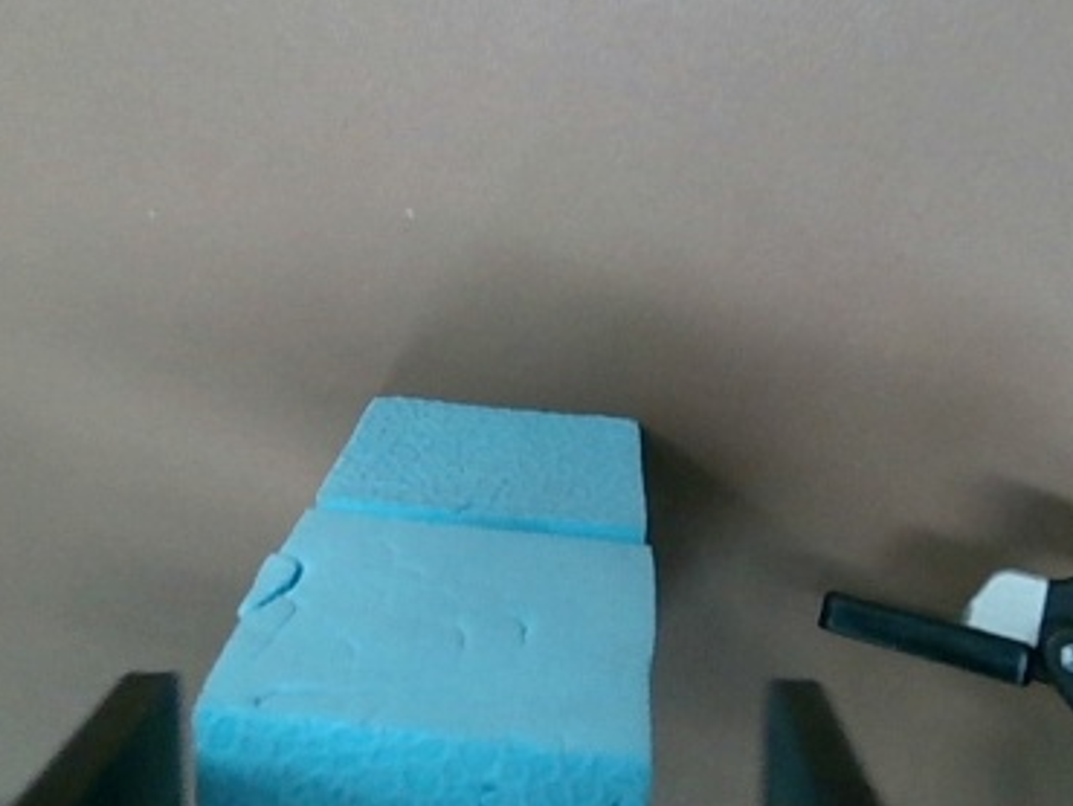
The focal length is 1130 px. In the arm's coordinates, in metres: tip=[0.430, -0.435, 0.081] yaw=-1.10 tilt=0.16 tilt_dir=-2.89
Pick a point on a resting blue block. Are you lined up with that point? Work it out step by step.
Resting blue block: pixel (424, 459)
Where the gripper would land: (475, 715)
Gap right in the image ~ -0.014 m
Gap up in the image ~ 0.016 m
Image right, in the arm's axes = (cos(yaw), sin(yaw)) = (cos(-1.10), sin(-1.10)) = (0.454, -0.891)
Image up, in the arm's axes = (-sin(yaw), cos(yaw)) = (0.891, 0.454)
Move = gap right * image right + gap up * image up = -0.014 * (0.454, -0.891) + 0.016 * (0.891, 0.454) = (0.008, 0.020) m
New position = tip + move = (0.430, -0.435) + (0.008, 0.020) = (0.438, -0.415) m
Length of the move = sqrt(0.008**2 + 0.020**2) = 0.022 m
Lined up (within 0.02 m)? 0.022 >= 0.02, so no
